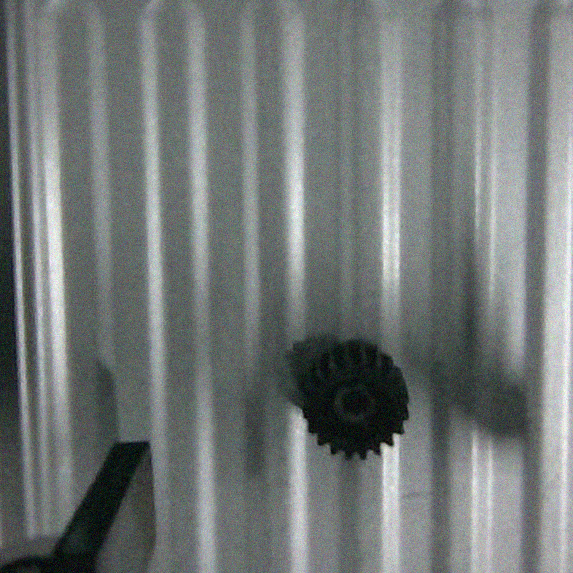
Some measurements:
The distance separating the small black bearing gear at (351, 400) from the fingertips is 2 centimetres.
